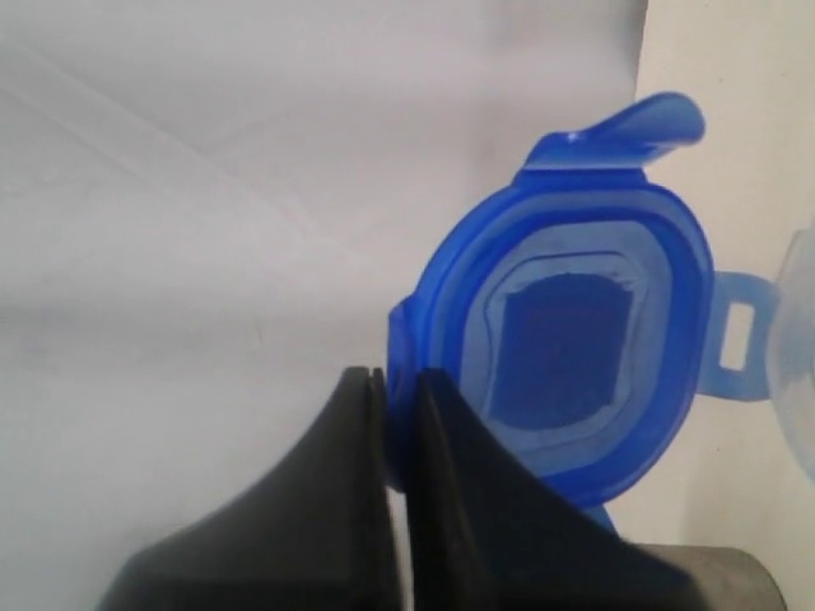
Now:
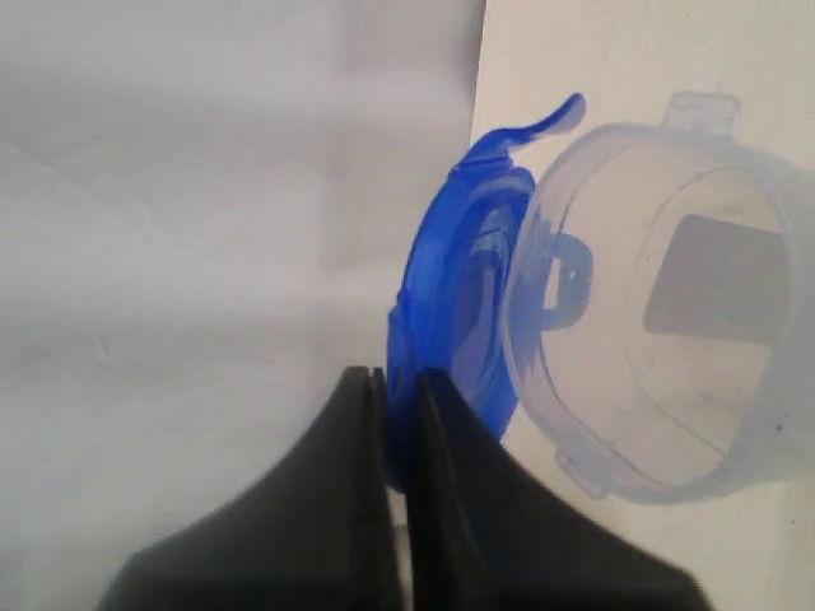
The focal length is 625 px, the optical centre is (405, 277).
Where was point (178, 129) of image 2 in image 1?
[329, 117]
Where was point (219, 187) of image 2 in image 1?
[367, 176]
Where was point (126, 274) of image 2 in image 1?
[278, 264]
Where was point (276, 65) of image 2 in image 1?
[427, 46]
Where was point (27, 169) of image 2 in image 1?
[189, 161]
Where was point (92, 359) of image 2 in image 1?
[246, 347]
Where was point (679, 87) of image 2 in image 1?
out of view
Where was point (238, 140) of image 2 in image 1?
[386, 127]
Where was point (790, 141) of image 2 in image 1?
out of view
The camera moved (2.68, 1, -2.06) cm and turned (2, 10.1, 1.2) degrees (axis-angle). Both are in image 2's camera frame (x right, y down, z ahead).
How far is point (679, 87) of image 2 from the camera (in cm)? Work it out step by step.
Same point in image 1: out of view, so can't triangulate
Depth ≈ 32.7 cm
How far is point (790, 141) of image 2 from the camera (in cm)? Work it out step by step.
Same point in image 1: out of view, so can't triangulate
Depth ≈ 27.0 cm
